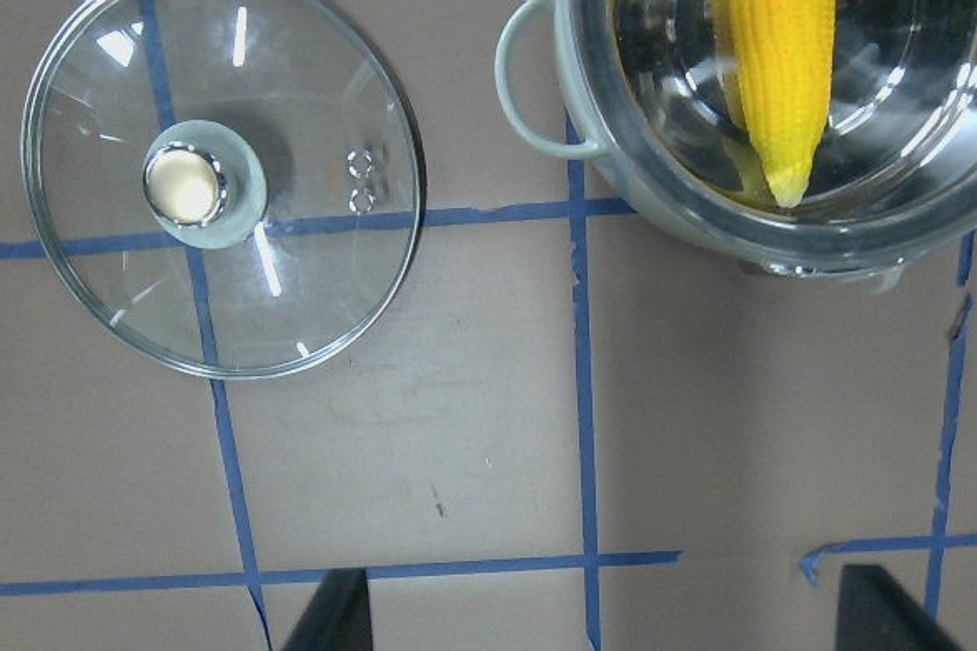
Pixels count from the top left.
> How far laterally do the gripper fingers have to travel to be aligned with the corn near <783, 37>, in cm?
Right by 9.5 centimetres.
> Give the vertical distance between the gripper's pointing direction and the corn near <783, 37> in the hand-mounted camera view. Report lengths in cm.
Up by 16.2 centimetres.
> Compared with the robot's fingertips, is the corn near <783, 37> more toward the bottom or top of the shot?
Top.
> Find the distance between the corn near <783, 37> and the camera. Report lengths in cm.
Roughly 37.0 centimetres.
